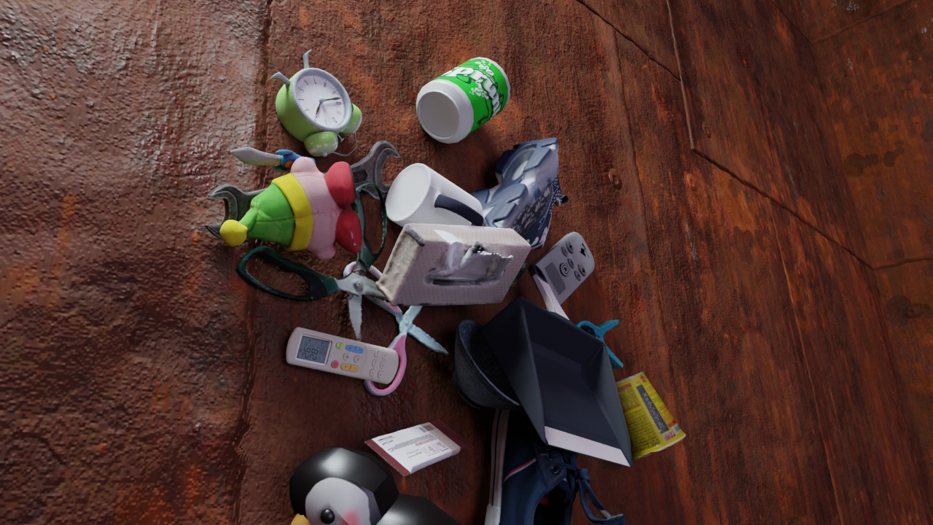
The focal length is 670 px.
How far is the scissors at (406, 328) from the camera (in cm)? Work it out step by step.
Edges: (344, 267), (405, 370)
Real size parallel to the image plane ≈ 14.0 cm
Apparent size = √((405 − 344)² + (370 − 267)²) = 120 px
Depth = focal length × real size / apparent size = 670 × 14.0 / 120 = 78.2 cm
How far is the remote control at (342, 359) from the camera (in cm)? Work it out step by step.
Edges: (286, 343), (397, 369)
Real size parallel to the image plane ≈ 12.1 cm
Apparent size = √((397 − 286)² + (369 − 343)²) = 114 px
Depth = focal length × real size / apparent size = 670 × 12.1 / 114 = 71.1 cm
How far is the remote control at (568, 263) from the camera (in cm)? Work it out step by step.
Edges: (547, 282), (587, 244)
Real size parallel to the image plane ≈ 8.8 cm
Apparent size = √((587 − 547)² + (282 − 244)²) = 55 px
Depth = focal length × real size / apparent size = 670 × 8.8 / 55 = 107.2 cm
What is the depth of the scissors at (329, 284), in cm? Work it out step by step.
Edges: (252, 248), (398, 320)
Real size parallel to the image plane ≈ 18.2 cm
Apparent size = √((398 − 252)² + (320 − 248)²) = 163 px
Depth = focal length × real size / apparent size = 670 × 18.2 / 163 = 74.8 cm
